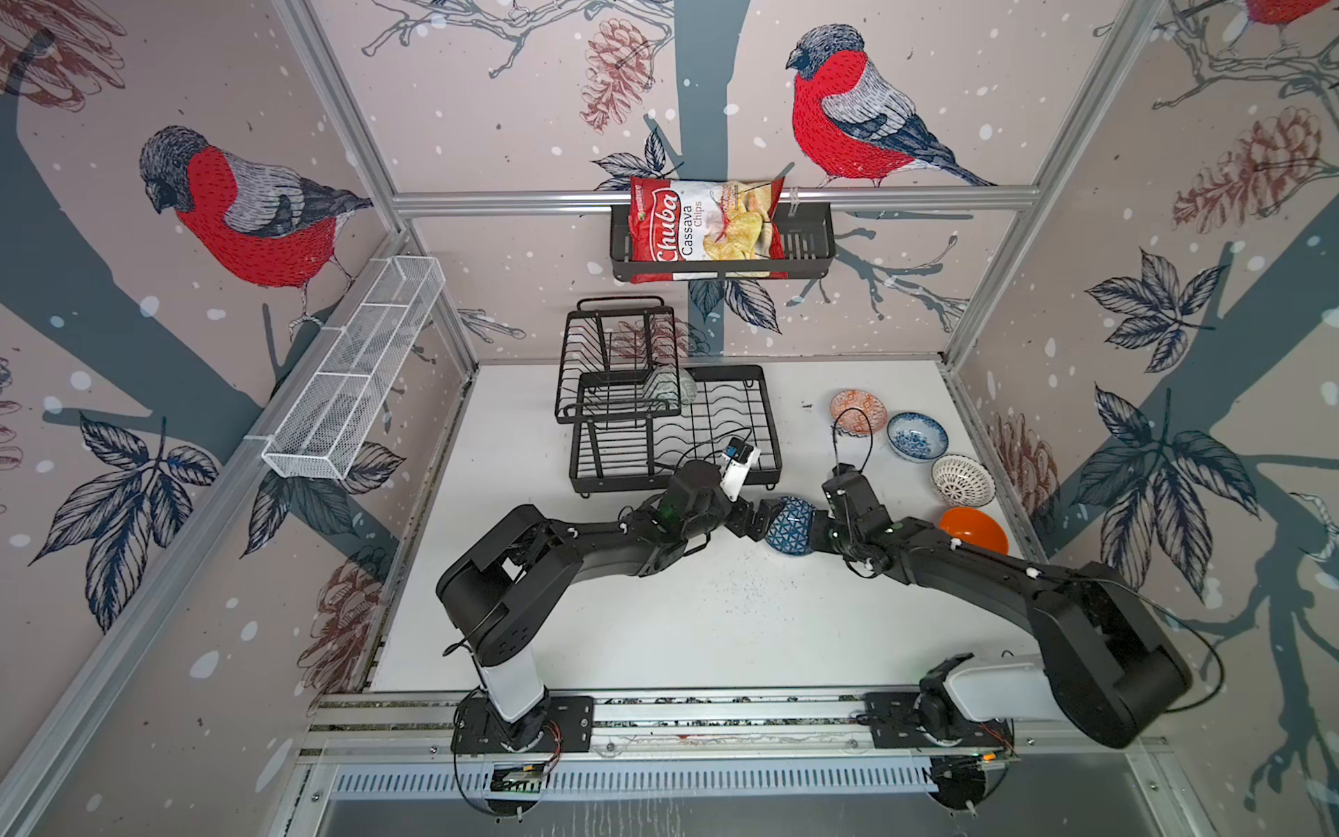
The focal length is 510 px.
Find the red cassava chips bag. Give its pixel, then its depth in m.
(671, 221), 0.909 m
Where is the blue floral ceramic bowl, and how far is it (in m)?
(916, 434), 1.077 m
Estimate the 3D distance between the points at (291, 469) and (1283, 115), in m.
1.265
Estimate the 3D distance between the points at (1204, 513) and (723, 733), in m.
0.714
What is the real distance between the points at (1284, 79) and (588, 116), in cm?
90.8
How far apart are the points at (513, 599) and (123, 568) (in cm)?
41.4
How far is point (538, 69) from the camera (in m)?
0.832
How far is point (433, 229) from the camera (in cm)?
103.0
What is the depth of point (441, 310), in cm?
114.4
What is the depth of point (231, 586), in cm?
63.9
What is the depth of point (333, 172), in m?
0.839
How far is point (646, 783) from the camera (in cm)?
70.2
